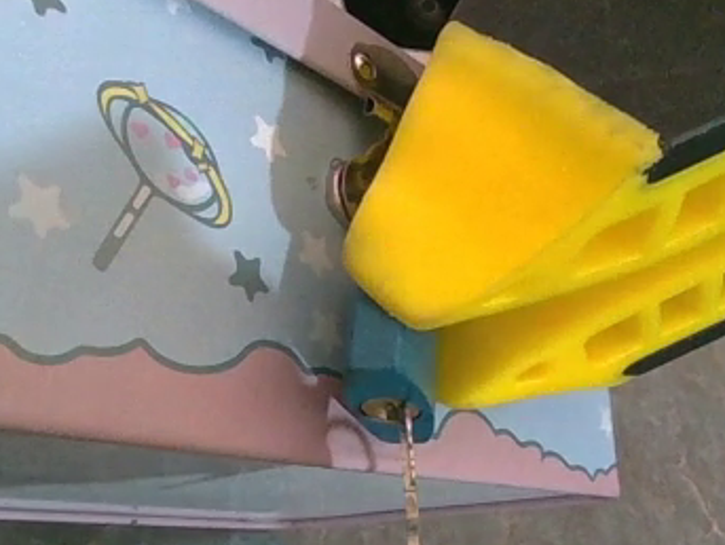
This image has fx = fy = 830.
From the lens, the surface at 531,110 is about 10.0cm away.
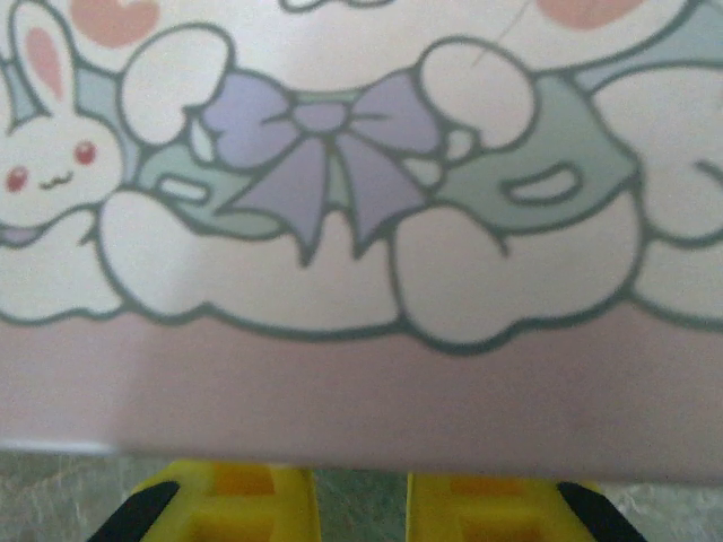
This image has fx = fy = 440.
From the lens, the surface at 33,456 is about 11.0cm away.
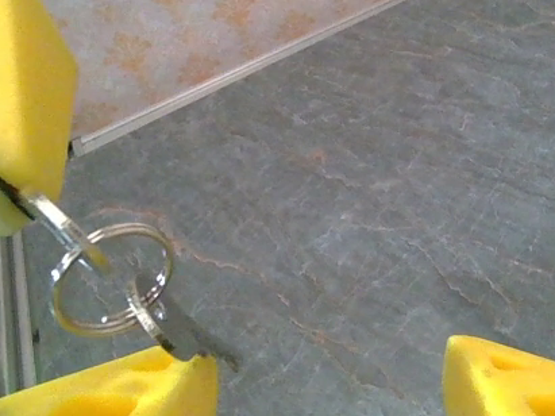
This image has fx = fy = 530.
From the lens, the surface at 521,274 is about 36.0cm away.
